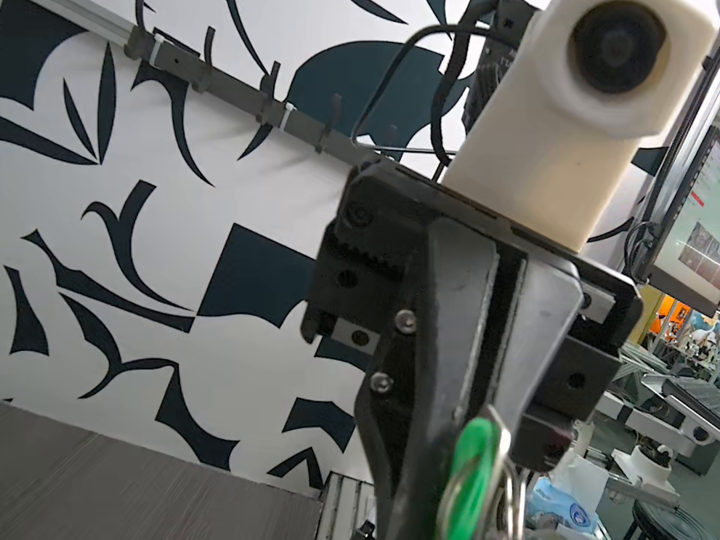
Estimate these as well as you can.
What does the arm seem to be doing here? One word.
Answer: Hanging
Camera distance of the green key near (x=466, y=515) in millimetres? Roughly is fine.
Answer: ~74 millimetres
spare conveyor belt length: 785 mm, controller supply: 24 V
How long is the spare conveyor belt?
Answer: The spare conveyor belt is 785 mm long.
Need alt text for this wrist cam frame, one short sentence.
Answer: A robot gripper holds a green item with metal rings in front of a white wall with dark leaf-like shapes.
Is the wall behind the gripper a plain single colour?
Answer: No, it's patterned.
